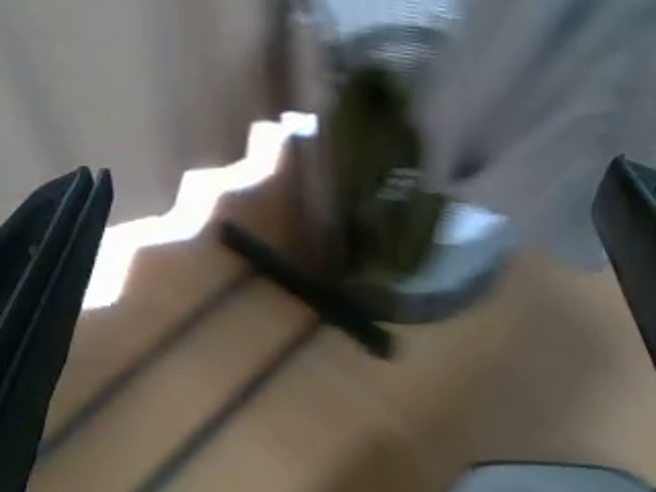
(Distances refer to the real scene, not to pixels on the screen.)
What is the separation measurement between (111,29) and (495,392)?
2.621ft

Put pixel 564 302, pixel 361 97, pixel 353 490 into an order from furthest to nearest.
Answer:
1. pixel 564 302
2. pixel 353 490
3. pixel 361 97

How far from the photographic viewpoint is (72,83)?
0.99m

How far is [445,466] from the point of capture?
0.99 metres

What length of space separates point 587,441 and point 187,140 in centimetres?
82.7

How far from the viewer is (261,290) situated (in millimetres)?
1202

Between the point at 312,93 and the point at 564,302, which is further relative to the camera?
the point at 564,302

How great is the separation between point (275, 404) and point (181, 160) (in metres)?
0.48

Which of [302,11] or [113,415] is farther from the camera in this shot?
[113,415]

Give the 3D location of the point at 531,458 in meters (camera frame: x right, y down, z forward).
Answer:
(0.291, 0.304, 1.001)

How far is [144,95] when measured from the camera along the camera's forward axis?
1096 mm

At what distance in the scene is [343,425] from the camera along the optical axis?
1.04 meters

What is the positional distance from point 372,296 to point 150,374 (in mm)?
381

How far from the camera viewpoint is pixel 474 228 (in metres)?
0.86

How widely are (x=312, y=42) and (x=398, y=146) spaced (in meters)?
0.21

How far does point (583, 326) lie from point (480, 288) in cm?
18.3

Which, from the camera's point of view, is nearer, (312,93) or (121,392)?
(312,93)

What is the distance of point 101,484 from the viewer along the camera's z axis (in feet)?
3.26

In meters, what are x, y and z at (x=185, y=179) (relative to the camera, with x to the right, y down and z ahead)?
(-0.275, -0.129, 1.284)

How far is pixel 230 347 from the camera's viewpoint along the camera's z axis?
1132 millimetres

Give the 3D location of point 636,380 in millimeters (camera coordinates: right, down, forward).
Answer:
(474, 206, 1075)

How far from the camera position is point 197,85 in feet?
3.88

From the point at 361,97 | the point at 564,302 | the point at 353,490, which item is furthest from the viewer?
the point at 564,302
